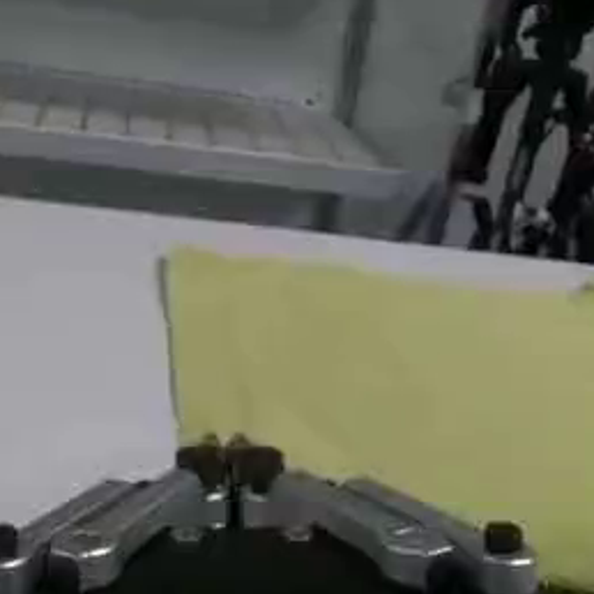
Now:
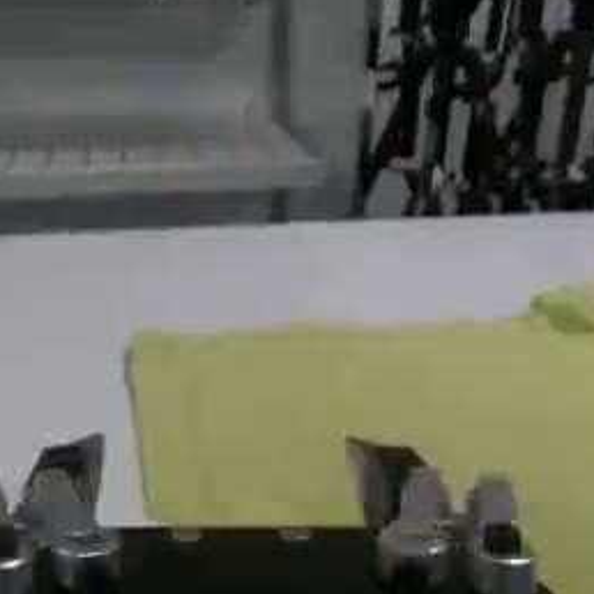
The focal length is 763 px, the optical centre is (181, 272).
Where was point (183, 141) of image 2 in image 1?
[236, 125]
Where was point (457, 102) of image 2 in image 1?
[557, 130]
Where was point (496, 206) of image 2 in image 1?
[572, 251]
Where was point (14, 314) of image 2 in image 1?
[26, 313]
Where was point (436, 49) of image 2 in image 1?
[537, 66]
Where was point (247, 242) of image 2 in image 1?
[336, 259]
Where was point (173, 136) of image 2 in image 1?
[226, 118]
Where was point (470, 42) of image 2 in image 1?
[579, 64]
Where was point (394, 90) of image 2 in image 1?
[477, 106]
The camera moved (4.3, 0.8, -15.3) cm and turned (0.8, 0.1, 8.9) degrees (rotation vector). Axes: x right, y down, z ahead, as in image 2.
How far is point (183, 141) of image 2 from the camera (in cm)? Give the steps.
Same point in image 1: (236, 125)
Lens distortion: small
Corrected for the turn = (236, 125) rotated by (-0.8, -0.1, -8.9) degrees = (212, 129)
Shift in x = 212 - 183 = 29 px
Pixels from centre = 212 - 181 = 31 px
Depth = (focal length * move right - pixels from centre * move ahead) / shift = (763 * 4.3 - 31 * (-15.3)) / 29 = (3280.9 - (-474.3)) / 29 = 3755.2 / 29 = 129.5 cm
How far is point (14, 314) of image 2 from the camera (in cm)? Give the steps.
Same point in image 1: (26, 313)
Lens distortion: small
Corrected for the turn = (26, 313) rotated by (-0.8, -0.1, -8.9) degrees = (34, 347)
Shift in y = 347 - 314 = 33 px
Pixels from centre = 347 - 272 = 75 px
Depth = (focal length * move down - pixels from centre * move ahead) / shift = (763 * 0.8 - 75 * (-15.3)) / 33 = (610.4 - (-1147.5)) / 33 = 1757.9 / 33 = 53.3 cm
